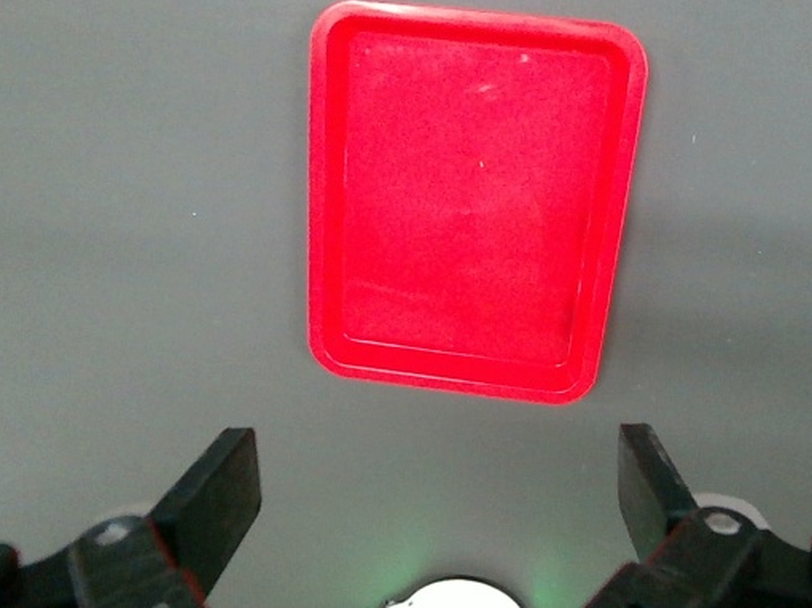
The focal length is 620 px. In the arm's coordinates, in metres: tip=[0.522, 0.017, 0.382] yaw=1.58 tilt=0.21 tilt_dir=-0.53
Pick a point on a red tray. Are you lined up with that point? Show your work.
Red tray: pixel (472, 134)
Spot straight below the gripper: (514, 188)
Offset right in the picture ≈ -0.036 m
Offset up in the picture ≈ 0.047 m
Picture right, in the arm's axes = (cos(yaw), sin(yaw)) = (cos(1.58), sin(1.58)) = (-0.009, 1.000)
Picture up, in the arm's axes = (-sin(yaw), cos(yaw)) = (-1.000, -0.009)
Move = offset right × picture right + offset up × picture up = -0.036 × (-0.009, 1.000) + 0.047 × (-1.000, -0.009) = (-0.047, -0.036) m
Goal = tip + move = (0.522, 0.017) + (-0.047, -0.036) = (0.475, -0.019) m
Length of the move = √((-0.047)² + (-0.036)²) = 0.059 m
Lined up (within 0.02 m)? 0.059 ≥ 0.02, so no
